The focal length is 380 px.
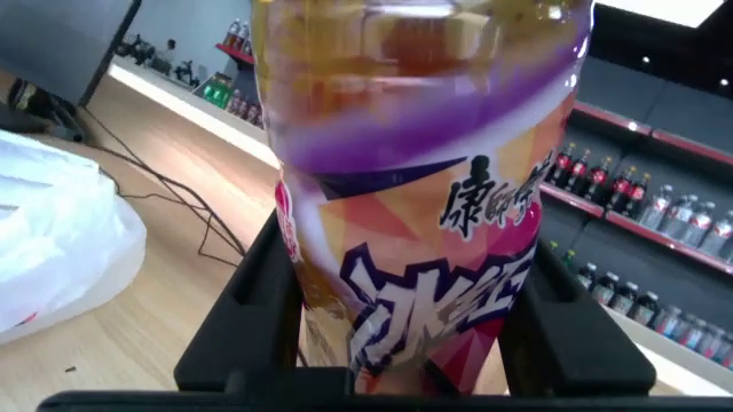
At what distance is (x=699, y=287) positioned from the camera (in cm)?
137.3

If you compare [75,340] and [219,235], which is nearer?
[75,340]

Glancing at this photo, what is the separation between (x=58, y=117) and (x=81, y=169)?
0.40 m

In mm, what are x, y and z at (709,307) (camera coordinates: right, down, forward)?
(1305, 379, 1355)

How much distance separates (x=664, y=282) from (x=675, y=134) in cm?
60.5

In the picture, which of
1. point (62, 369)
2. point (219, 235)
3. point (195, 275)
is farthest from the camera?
point (219, 235)

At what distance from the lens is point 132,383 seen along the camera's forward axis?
277 mm

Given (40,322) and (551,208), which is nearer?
(40,322)

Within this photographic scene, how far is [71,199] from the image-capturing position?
1.023ft

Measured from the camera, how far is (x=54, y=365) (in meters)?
0.26

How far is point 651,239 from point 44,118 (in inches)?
72.92

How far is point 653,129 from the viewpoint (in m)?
1.41

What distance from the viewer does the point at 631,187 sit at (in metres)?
1.45

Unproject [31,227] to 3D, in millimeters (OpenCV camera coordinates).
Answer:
(-249, 15, 270)

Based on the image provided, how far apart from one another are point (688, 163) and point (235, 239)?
1705mm

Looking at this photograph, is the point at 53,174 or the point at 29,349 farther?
the point at 53,174

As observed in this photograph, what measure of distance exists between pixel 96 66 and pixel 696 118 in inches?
77.84

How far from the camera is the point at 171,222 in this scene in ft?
1.76

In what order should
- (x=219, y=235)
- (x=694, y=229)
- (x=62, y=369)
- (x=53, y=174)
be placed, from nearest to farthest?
(x=62, y=369)
(x=53, y=174)
(x=219, y=235)
(x=694, y=229)

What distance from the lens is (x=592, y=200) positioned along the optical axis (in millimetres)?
1514

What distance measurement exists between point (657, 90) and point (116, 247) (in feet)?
6.55

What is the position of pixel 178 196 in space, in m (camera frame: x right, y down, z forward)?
(-0.313, -0.018, 0.614)

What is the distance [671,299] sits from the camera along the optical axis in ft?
4.59
